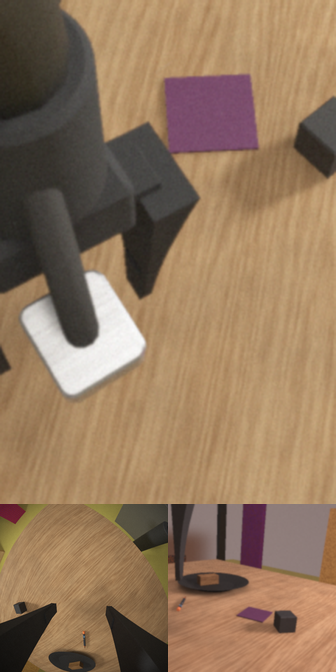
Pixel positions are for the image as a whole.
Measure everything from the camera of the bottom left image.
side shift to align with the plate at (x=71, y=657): left: 5.9 centimeters
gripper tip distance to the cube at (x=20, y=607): 23.5 centimeters
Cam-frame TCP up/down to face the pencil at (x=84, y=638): down
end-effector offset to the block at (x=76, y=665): left: 3.6 centimeters / down: 34.1 centimeters / forward: 8.2 centimeters
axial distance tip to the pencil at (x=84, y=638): 10.3 centimeters
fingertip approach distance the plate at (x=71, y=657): 10.6 centimeters
